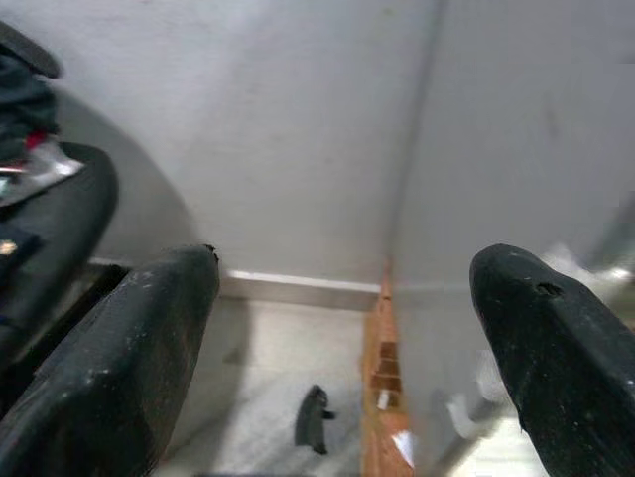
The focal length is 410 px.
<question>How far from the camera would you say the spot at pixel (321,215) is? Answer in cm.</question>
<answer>The depth of the spot at pixel (321,215) is 81.8 centimetres.</answer>
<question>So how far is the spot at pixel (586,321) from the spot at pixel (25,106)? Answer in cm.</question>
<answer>A straight line from the spot at pixel (586,321) to the spot at pixel (25,106) would be 65.9 centimetres long.</answer>
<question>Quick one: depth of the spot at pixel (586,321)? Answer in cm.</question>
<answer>The distance between the lens and the spot at pixel (586,321) is 6.5 centimetres.</answer>
